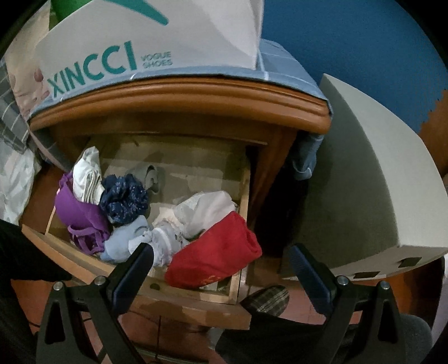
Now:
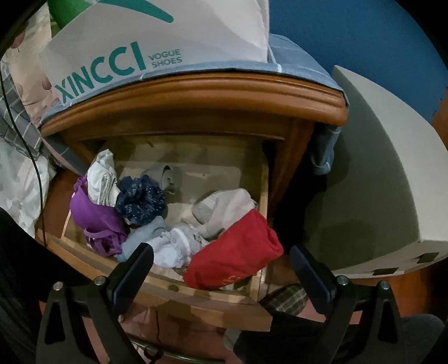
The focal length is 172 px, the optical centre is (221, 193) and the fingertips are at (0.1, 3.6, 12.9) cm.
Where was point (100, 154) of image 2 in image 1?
[86, 151]
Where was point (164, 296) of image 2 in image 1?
[149, 295]
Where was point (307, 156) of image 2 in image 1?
[289, 162]
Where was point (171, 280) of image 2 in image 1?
[153, 279]
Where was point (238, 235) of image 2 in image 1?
[218, 236]
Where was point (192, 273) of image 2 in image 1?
[173, 272]
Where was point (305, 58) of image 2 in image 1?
[294, 66]
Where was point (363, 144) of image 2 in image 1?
[346, 151]
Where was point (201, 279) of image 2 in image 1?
[182, 278]
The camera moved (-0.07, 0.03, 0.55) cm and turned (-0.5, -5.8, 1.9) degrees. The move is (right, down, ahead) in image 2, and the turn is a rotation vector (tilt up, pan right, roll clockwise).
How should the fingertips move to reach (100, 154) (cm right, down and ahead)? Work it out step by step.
Match in image 1: (86, 151)
Lens distortion: too large to triangulate
Depth ≈ 23.6 cm
Right of the camera ≈ -20.6 cm
Down from the camera ≈ -6.6 cm
From the fingertips = (right, down, depth) − fingertips = (-20.6, -6.6, 23.6) − (0.1, 3.6, 12.9) = (-20.7, -10.2, 10.7) cm
Between the fingers? no
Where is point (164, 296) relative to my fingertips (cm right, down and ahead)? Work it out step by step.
Match in image 1: (149, 295)
Lens distortion: too large to triangulate
Depth ≈ 13.8 cm
Right of the camera ≈ -5.4 cm
Down from the camera ≈ 9.9 cm
From the fingertips = (right, down, depth) − fingertips = (-5.4, 9.9, 13.8) − (0.1, 3.6, 12.9) = (-5.5, 6.3, 0.9) cm
Between the fingers? no
